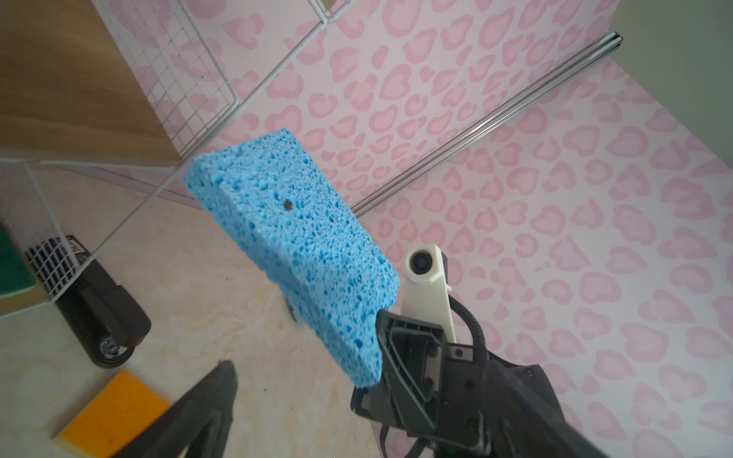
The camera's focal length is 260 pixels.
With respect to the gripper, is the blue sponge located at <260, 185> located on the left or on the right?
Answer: Pretty sure it's left.
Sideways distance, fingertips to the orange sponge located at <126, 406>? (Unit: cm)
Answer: Should be 26 cm to the left.
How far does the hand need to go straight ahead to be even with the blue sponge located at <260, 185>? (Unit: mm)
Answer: 53 mm in the pointing direction.
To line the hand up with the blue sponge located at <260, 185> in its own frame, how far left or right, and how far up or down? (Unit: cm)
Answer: You'd move 4 cm to the left and 5 cm up.
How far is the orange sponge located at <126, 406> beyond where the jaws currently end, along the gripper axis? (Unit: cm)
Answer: 11 cm from the fingertips.
